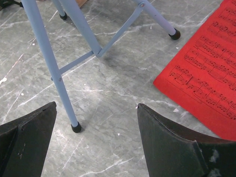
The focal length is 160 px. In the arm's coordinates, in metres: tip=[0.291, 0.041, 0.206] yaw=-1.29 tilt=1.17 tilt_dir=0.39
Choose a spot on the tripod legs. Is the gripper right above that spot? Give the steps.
Tripod legs: at (49, 61)
Where the gripper would land: (123, 122)
Gap right in the image: about -0.071 m
Gap up in the image: about 0.066 m
Image right, in the arm's axes = (cos(yaw), sin(yaw)) = (cos(-1.29), sin(-1.29)) = (0.277, -0.961)
Image up, in the arm's axes = (-sin(yaw), cos(yaw)) = (0.961, 0.277)
Move = gap right * image right + gap up * image up = -0.071 * (0.277, -0.961) + 0.066 * (0.961, 0.277) = (0.044, 0.087) m
New position = tip + move = (0.291, 0.041) + (0.044, 0.087) = (0.335, 0.128) m
Length of the move = sqrt(0.044^2 + 0.087^2) = 0.097 m
Lined up (within 0.02 m)? 0.097 >= 0.02, so no
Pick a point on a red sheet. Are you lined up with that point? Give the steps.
Red sheet: at (216, 72)
Where the gripper would land: (123, 122)
Gap right in the image: about 0.186 m
Gap up in the image: about 0.091 m
Image right, in the arm's axes = (cos(yaw), sin(yaw)) = (cos(-1.29), sin(-1.29)) = (0.277, -0.961)
Image up, in the arm's axes = (-sin(yaw), cos(yaw)) = (0.961, 0.277)
Move = gap right * image right + gap up * image up = 0.186 * (0.277, -0.961) + 0.091 * (0.961, 0.277) = (0.139, -0.154) m
New position = tip + move = (0.291, 0.041) + (0.139, -0.154) = (0.430, -0.113) m
Length of the move = sqrt(0.139^2 + (-0.154)^2) = 0.207 m
Lined up (within 0.02 m)? 0.207 >= 0.02, so no
